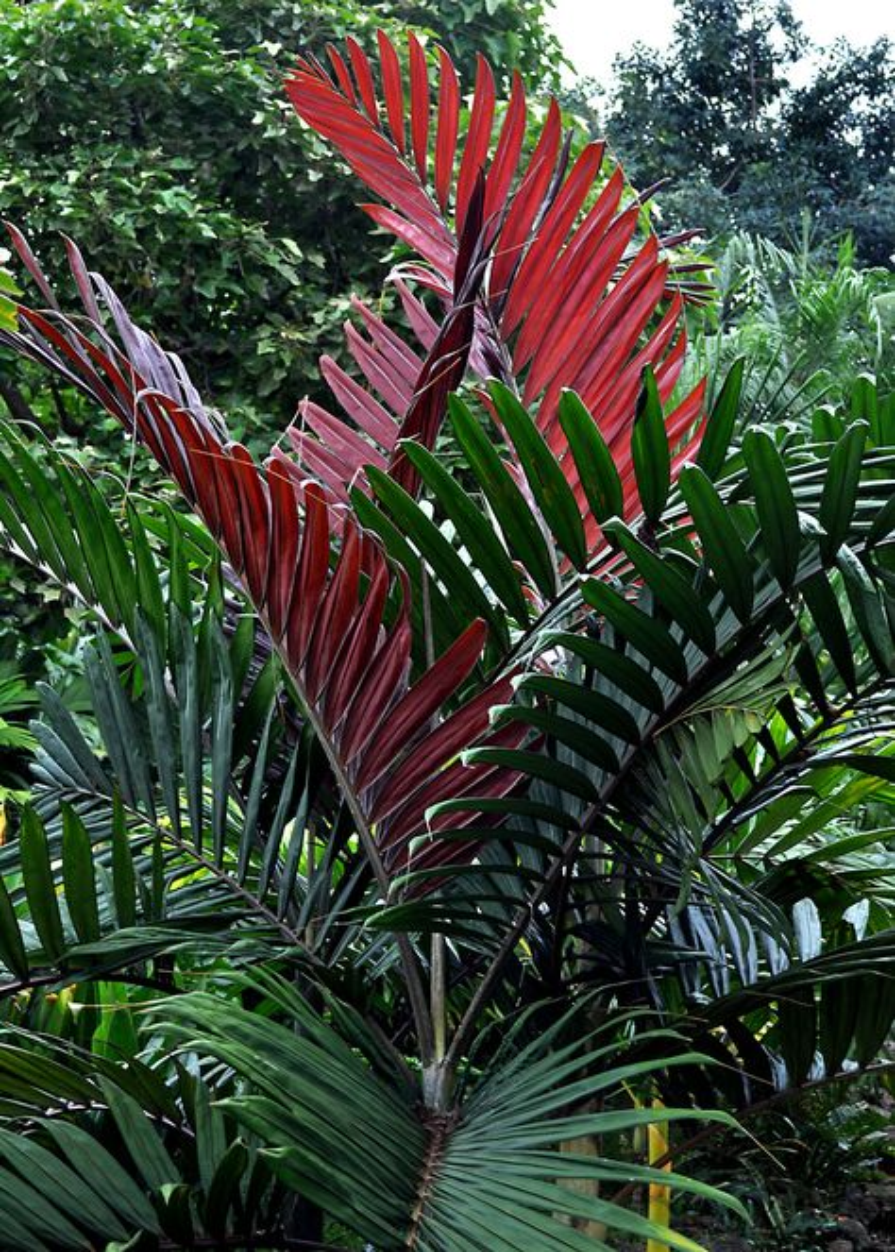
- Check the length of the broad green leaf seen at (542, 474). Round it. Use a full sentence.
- The maximum extent of the broad green leaf seen at (542, 474) is roughly 37cm.
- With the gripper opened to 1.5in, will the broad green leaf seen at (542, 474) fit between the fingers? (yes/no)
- no
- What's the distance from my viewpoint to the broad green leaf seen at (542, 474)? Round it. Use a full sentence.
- From where the picture was taken, the broad green leaf seen at (542, 474) is about 399cm away.
